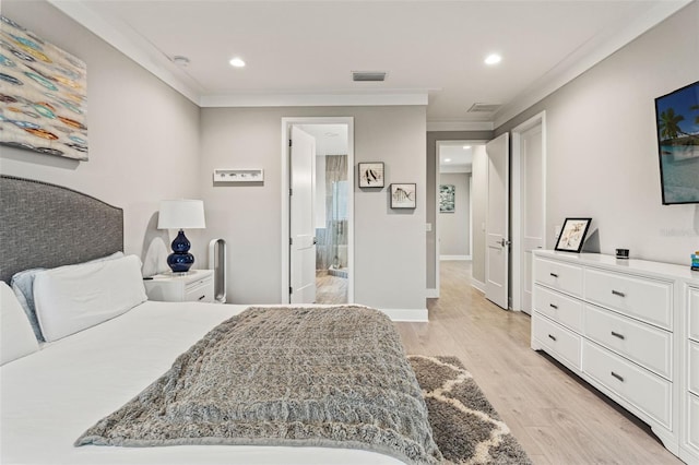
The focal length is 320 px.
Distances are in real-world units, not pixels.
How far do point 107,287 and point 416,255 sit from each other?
2.87 m

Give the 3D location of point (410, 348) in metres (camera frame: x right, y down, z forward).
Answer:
(0.55, 1.06, 2.92)

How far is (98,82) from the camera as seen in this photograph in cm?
229

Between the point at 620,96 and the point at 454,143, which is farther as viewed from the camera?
the point at 454,143

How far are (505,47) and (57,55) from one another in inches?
126

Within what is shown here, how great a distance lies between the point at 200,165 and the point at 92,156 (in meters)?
1.60

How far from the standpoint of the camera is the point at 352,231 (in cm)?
374

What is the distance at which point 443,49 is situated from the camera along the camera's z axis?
9.02 ft

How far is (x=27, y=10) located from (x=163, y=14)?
745mm

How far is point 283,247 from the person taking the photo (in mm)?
3773

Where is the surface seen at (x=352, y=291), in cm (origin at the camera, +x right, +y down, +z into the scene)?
(3, 69, 375)

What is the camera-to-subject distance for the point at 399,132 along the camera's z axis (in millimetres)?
3723

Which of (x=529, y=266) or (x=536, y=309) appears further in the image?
(x=529, y=266)

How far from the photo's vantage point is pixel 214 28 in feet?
8.06

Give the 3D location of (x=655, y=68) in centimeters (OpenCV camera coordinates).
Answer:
(206, -111, 216)

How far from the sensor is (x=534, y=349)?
2932 millimetres

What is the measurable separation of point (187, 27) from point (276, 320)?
230 cm

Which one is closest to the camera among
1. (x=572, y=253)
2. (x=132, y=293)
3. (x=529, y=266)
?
(x=132, y=293)

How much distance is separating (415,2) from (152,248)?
9.37ft

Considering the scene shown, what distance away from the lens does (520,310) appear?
4164mm

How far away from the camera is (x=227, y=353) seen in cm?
128

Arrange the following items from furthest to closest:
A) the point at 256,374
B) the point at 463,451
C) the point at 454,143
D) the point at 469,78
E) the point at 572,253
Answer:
1. the point at 454,143
2. the point at 469,78
3. the point at 572,253
4. the point at 463,451
5. the point at 256,374

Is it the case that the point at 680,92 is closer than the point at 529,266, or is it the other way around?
the point at 680,92
